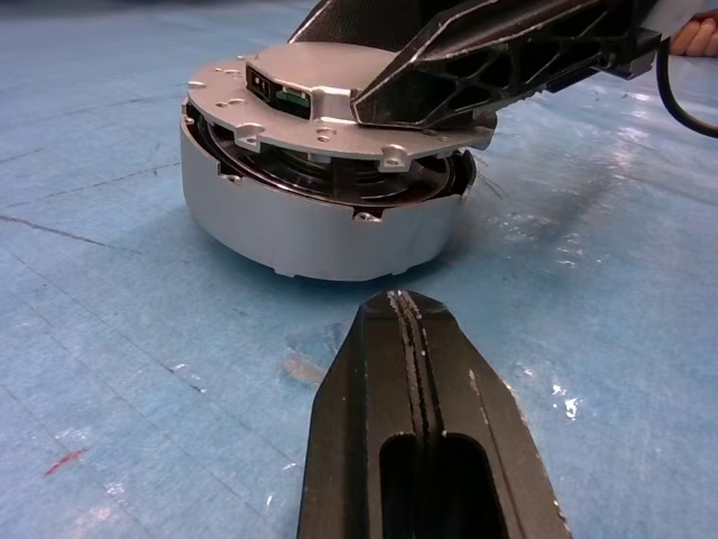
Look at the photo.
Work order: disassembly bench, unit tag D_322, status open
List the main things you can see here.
Round silver device, black grippers, black cable, blue surface, part of a hand
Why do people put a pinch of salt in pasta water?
It seasons the pasta as it cooks, so it tastes better.
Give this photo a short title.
Taking Hold of a Round Metal Part
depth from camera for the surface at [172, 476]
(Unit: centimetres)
8.6 centimeters
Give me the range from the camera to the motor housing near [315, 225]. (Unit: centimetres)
10.8 centimeters
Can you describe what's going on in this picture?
A round silver device with its top plate partly lifted sits on a worn, shiny blue surface. A black gripper finger reaches in from the upper right and touches the plate, while another black gripper points in from the bottom. Part of someone's hand shows at the top right corner.
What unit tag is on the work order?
D_322
